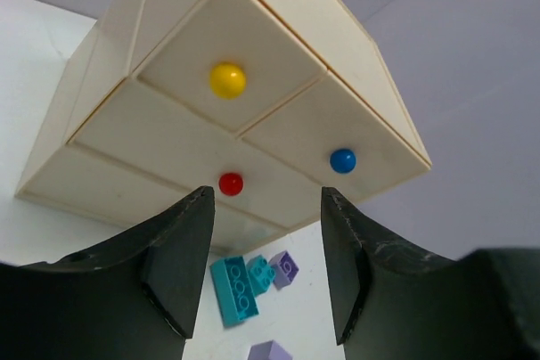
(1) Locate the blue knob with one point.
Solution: (342, 160)
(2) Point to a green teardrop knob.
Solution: The camera can't see the green teardrop knob from here.
